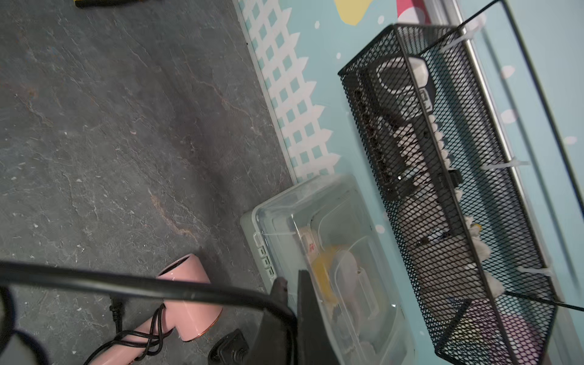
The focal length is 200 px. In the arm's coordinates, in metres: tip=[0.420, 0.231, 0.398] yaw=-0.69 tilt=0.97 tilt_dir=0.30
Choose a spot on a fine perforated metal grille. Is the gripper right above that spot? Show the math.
Fine perforated metal grille: pixel (485, 330)
Spot straight below the gripper: (162, 255)
Gap right in the image ~ 0.256 m
Gap up in the image ~ -0.060 m
Image right, in the arm's axes = (cos(yaw), sin(yaw)) = (cos(-0.69), sin(-0.69)) = (0.771, -0.637)
Image up, in the arm's axes = (-sin(yaw), cos(yaw)) = (0.637, 0.771)
Move = gap right * image right + gap up * image up = 0.256 * (0.771, -0.637) + (-0.060) * (0.637, 0.771) = (0.159, -0.209) m
New position = tip + move = (0.420, 0.231) + (0.159, -0.209) = (0.579, 0.022) m
Distance to move = sqrt(0.159**2 + (-0.209)**2) = 0.263 m
Lined up (within 0.02 m)? 0.263 >= 0.02, so no
